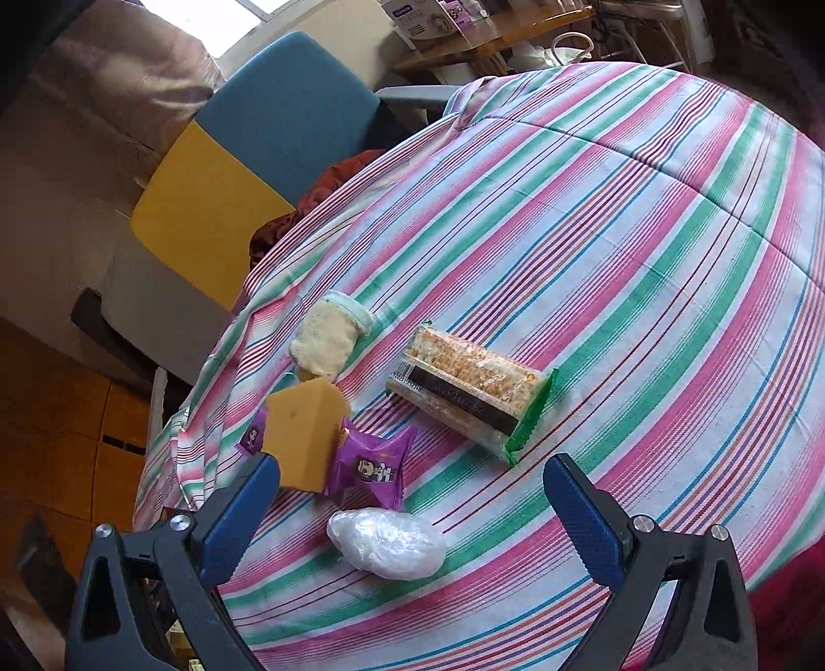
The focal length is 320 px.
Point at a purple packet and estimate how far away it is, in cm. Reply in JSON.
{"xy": [367, 462], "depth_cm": 18.1}
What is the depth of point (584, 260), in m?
0.18
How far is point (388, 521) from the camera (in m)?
0.16
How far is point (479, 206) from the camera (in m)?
0.25
